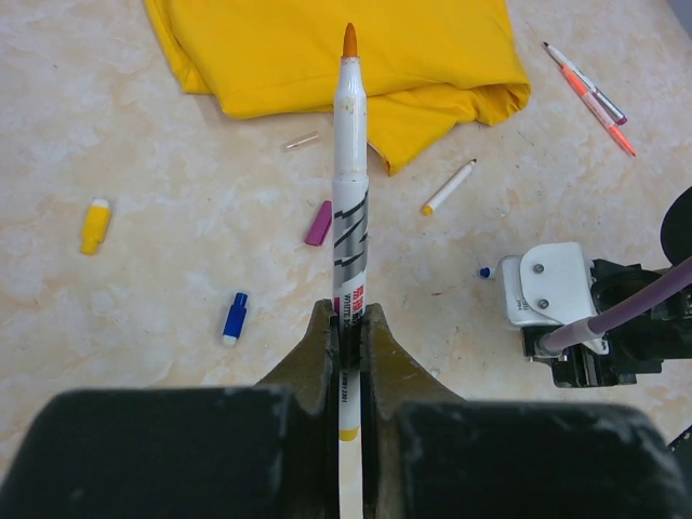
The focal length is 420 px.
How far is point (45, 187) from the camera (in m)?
0.305
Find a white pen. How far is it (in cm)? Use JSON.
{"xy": [349, 205], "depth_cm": 11.0}
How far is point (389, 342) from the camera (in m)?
0.106
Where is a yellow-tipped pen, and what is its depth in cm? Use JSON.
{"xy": [449, 188], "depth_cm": 39.7}
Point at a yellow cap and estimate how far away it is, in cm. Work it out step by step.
Position in the image: (96, 225)
Edge pixels: (85, 254), (104, 200)
Size in pixels = √((104 - 85)² + (254 - 200)²) = 57 px
True size ≈ 4.1 cm
Depth = focal length × true size / size in pixels = 420 × 4.1 / 57 = 30.2 cm
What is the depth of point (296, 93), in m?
0.350
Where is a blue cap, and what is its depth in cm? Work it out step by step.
Position in the image: (236, 317)
Edge pixels: (228, 344), (243, 293)
Size in pixels = √((243 - 228)² + (344 - 293)²) = 53 px
True size ≈ 3.8 cm
Depth = focal length × true size / size in pixels = 420 × 3.8 / 53 = 30.1 cm
